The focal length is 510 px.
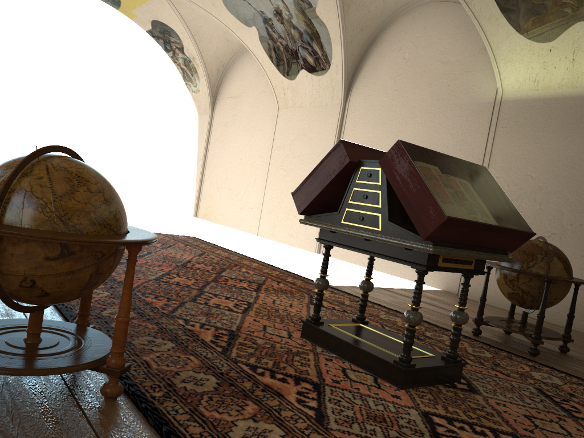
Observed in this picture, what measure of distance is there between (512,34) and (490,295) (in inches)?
197

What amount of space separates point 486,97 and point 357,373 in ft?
26.9

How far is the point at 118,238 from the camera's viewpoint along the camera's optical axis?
2818 mm

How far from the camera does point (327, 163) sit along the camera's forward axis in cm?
466

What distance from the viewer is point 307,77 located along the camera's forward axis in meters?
14.8

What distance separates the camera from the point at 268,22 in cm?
1453

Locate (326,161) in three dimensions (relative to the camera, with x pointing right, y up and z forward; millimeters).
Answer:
(319, 629, 4674)

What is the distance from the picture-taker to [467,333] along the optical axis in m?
6.74

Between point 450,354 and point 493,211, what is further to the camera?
point 450,354

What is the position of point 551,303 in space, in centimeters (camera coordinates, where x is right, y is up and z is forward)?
(323, -92, 629)

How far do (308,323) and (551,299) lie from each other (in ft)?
10.8

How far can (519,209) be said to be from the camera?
31.4 ft

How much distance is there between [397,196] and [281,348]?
1696 mm

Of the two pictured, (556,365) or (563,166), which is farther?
(563,166)

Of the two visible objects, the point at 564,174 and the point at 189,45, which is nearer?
the point at 564,174

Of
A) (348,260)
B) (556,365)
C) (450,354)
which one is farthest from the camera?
(348,260)

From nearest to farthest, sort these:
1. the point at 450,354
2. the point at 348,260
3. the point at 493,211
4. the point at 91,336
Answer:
1. the point at 91,336
2. the point at 493,211
3. the point at 450,354
4. the point at 348,260

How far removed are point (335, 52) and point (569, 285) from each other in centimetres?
922

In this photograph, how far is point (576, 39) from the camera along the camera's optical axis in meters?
8.75

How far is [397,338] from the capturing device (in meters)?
4.93

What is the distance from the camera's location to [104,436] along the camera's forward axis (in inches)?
102

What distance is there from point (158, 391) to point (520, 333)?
187 inches

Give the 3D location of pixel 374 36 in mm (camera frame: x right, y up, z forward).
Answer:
(2171, 5048, 13232)
